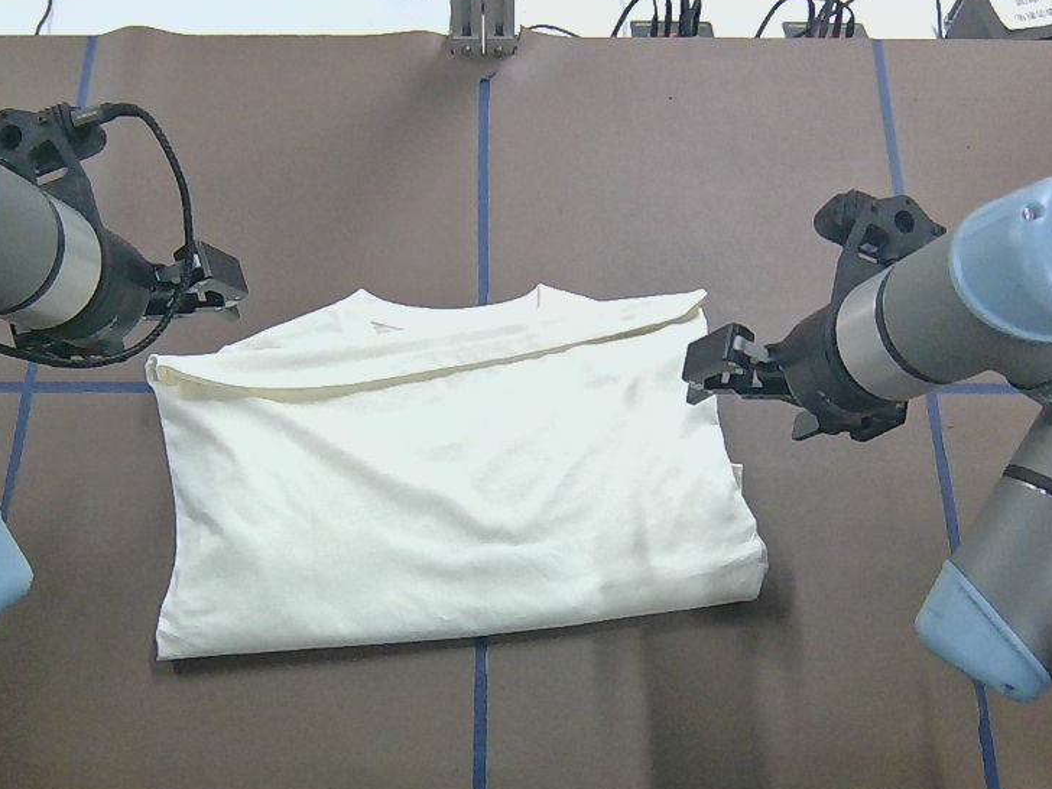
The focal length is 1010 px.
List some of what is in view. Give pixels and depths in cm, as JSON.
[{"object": "black box on desk", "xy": [974, 15], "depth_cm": 111.8}, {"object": "aluminium frame post", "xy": [481, 22], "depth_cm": 99.1}]
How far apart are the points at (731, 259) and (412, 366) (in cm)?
31.8
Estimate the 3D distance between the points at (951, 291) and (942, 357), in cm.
4.4
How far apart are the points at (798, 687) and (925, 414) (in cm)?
27.9
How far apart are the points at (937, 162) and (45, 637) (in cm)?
92.3
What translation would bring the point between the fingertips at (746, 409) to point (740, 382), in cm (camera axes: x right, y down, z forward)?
-2.1, -1.2, -7.3
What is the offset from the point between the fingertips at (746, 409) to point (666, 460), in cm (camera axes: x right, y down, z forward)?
-4.9, 3.5, 7.3
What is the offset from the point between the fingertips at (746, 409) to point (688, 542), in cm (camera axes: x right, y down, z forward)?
-3.5, 10.4, 5.0
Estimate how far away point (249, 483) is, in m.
0.833
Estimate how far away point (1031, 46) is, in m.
1.041
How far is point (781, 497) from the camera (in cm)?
86.3
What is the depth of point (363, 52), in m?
1.030
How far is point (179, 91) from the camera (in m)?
1.016
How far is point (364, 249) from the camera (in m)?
0.946
